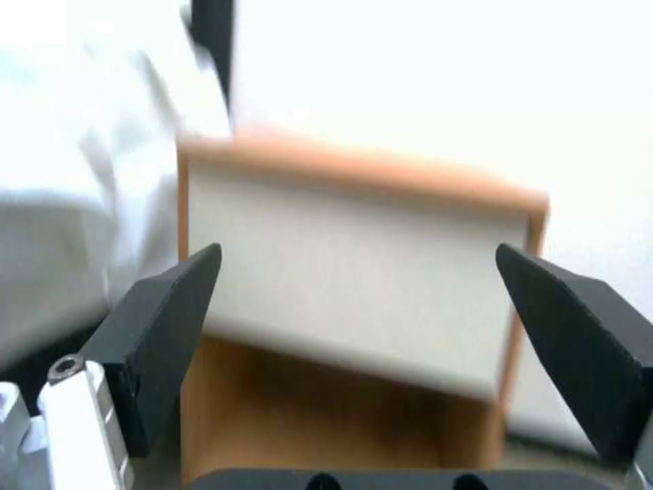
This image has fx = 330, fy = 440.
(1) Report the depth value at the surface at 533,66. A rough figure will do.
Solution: about 57 cm
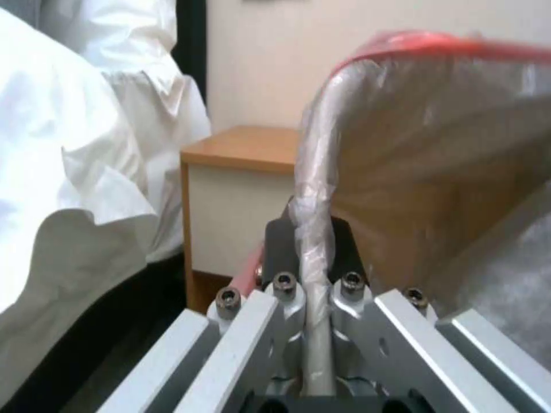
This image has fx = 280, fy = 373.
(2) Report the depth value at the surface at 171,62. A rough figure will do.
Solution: about 59 cm
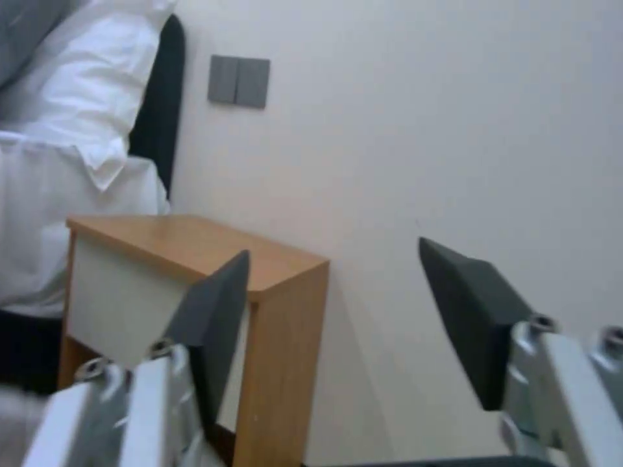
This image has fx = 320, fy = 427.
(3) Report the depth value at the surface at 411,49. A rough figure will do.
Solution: about 66 cm
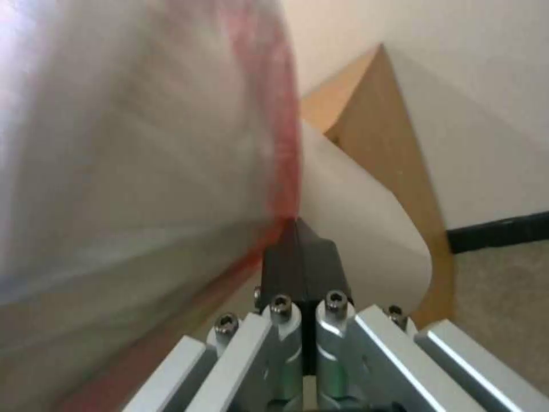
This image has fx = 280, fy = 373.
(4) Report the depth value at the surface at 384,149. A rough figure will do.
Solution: about 48 cm
